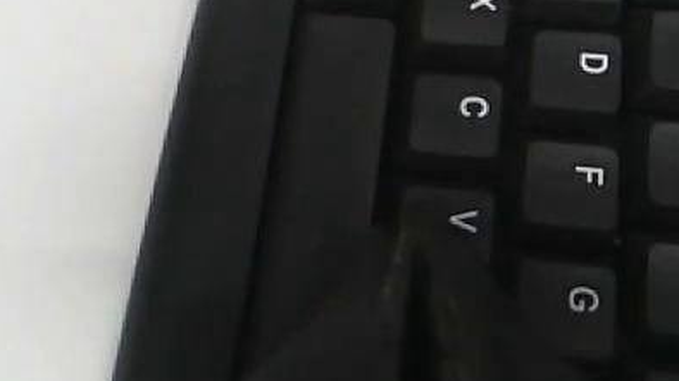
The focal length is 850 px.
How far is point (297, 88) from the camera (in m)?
0.14
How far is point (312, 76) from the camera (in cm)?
14.3
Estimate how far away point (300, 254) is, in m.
0.13
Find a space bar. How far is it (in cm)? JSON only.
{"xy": [335, 95], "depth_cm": 14.1}
